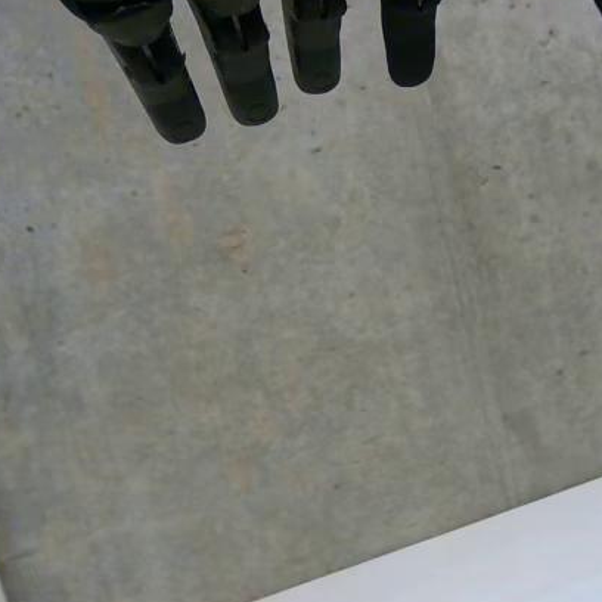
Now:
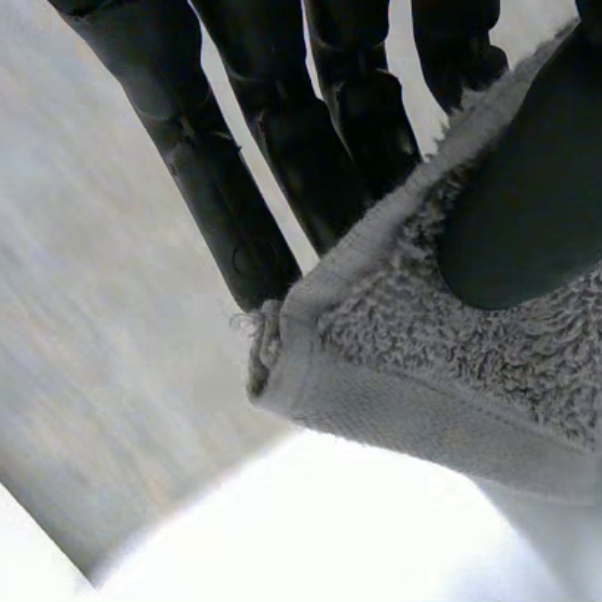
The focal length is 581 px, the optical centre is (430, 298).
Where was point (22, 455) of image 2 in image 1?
[26, 563]
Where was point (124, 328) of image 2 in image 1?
[144, 481]
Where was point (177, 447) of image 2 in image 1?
[150, 589]
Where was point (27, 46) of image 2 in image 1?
[150, 255]
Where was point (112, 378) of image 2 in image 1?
[120, 519]
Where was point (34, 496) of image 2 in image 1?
[21, 600]
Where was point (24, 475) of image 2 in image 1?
[20, 580]
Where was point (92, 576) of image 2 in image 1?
out of view
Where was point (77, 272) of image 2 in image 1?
[124, 428]
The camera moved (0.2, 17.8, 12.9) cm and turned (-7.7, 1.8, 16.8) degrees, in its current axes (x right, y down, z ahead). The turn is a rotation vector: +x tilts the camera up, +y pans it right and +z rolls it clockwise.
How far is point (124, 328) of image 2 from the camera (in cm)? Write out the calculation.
In image 1: (144, 481)
Lens distortion: small
Corrected for the turn = (144, 481) rotated by (7.7, -1.8, -16.8) degrees = (186, 476)
Parallax in y = 476 − 328 = 148 px
Pixels from centre = 476 − 298 = 178 px
Depth = (focal length × move down − pixels from centre × move ahead) ÷ parallax = (581 × 17.8 − 178 × 12.9) ÷ 148 = (10341.8 − 2296.2) ÷ 148 = 8045.6 ÷ 148 = 54.4 cm
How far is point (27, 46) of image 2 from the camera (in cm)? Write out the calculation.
In image 1: (150, 255)
Lens distortion: small
Corrected for the turn = (150, 255) rotated by (7.7, -1.8, -16.8) degrees = (113, 264)
Parallax in y = 264 − 46 = 218 px
Pixels from centre = 264 − 298 = -34 px
Depth = (focal length × move down − pixels from centre × move ahead) ÷ parallax = (581 × 17.8 − (-34) × 12.9) ÷ 218 = (10341.8 − (-438.6)) ÷ 218 = 10780.4 ÷ 218 = 49.5 cm
